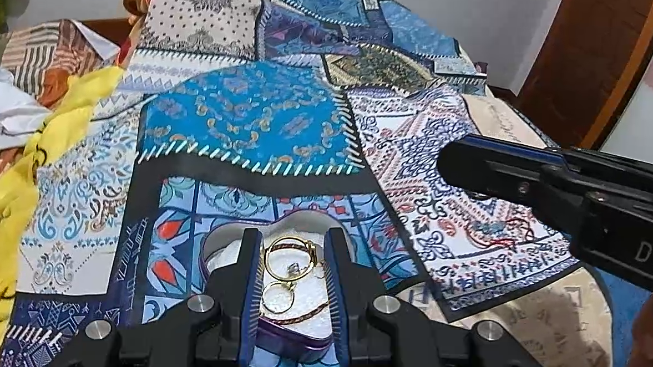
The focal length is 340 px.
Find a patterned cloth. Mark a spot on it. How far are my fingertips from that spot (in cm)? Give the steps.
Where the fingertips would meet: pixel (295, 243), depth ≈ 13.1 cm
Patterned cloth: pixel (259, 115), depth ≈ 35.9 cm
Ahead = object depth − fingertip depth = 35.9 − 13.1 = 22.8 cm
Right of the fingertips ≈ -3.8 cm
Down from the fingertips ≈ -7.6 cm
Straight-line distance = √(ahead² + right² + down²) = √(22.8² + (-3.8)² + (-7.6)²) = 24.3 cm
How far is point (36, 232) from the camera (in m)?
0.23
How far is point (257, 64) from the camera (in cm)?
47.3
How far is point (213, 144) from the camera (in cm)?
30.1
